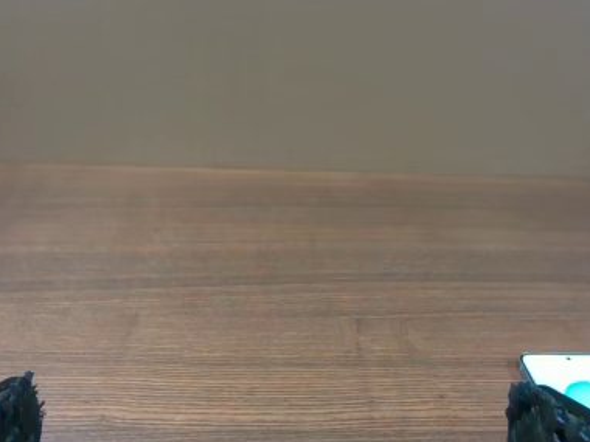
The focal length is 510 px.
The phone appears at a camera distance of three hundred thirty-three millimetres.
Seen from the wrist camera, the phone is offset from the fingertips by two hundred one millimetres right.
